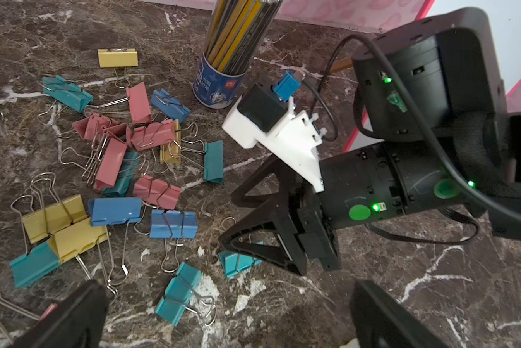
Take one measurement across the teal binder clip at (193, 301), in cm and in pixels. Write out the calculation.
True span ≈ 5.9 cm
Endpoints: (166, 287), (215, 313)
Span in pixels = sqrt((215 - 166)^2 + (313 - 287)^2) = 55 px
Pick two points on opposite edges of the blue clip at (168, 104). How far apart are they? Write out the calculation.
True span ≈ 5.5 cm
Endpoints: (153, 93), (186, 118)
Span in pixels = sqrt((186 - 153)^2 + (118 - 93)^2) = 41 px
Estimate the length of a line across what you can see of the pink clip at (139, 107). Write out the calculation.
True span ≈ 5.3 cm
Endpoints: (135, 85), (142, 123)
Span in pixels = sqrt((142 - 135)^2 + (123 - 85)^2) = 39 px
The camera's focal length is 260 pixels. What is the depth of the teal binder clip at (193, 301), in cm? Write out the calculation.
Distance = focal length * true span / span in pixels = 260 * 5.9 / 55 = 27.9 cm
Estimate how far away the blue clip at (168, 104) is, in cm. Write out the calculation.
Distance = focal length * true span / span in pixels = 260 * 5.5 / 41 = 34.9 cm
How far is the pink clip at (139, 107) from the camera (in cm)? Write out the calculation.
Distance = focal length * true span / span in pixels = 260 * 5.3 / 39 = 35.3 cm
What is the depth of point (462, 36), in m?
0.13
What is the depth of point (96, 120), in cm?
27.5
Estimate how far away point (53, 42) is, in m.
0.36
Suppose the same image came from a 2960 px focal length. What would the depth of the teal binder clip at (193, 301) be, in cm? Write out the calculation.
Distance = focal length * true span / span in pixels = 2960 * 5.9 / 55 = 317.5 cm
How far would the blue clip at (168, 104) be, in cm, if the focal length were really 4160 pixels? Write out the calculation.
Distance = focal length * true span / span in pixels = 4160 * 5.5 / 41 = 558.0 cm
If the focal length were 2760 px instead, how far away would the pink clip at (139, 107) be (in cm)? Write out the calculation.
Distance = focal length * true span / span in pixels = 2760 * 5.3 / 39 = 375.1 cm
